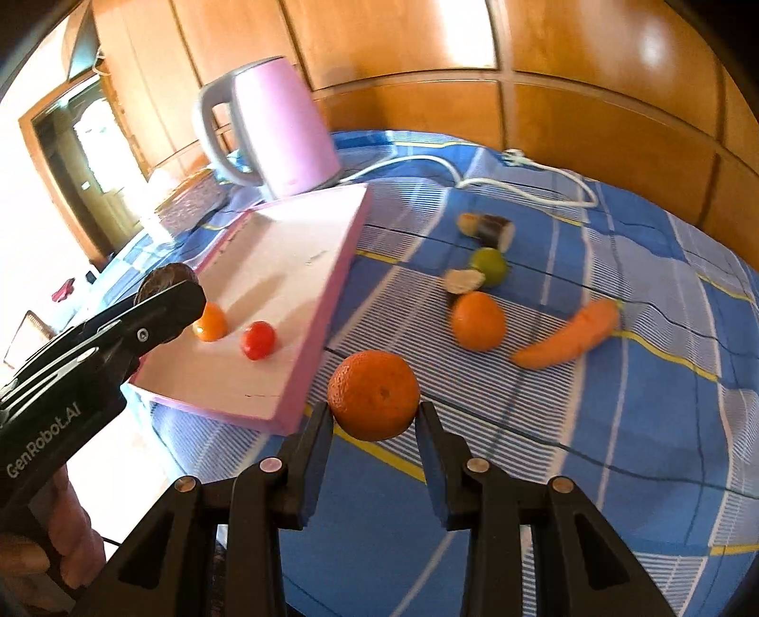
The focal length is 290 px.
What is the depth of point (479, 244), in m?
0.264
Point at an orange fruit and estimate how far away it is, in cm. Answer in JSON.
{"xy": [373, 390], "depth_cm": 11.0}
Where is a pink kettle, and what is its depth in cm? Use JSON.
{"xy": [285, 142], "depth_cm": 33.5}
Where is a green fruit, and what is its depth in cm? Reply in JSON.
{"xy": [486, 260], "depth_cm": 21.3}
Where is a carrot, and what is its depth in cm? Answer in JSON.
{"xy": [597, 320], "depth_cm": 16.2}
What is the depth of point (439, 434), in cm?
9.4
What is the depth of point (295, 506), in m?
0.064
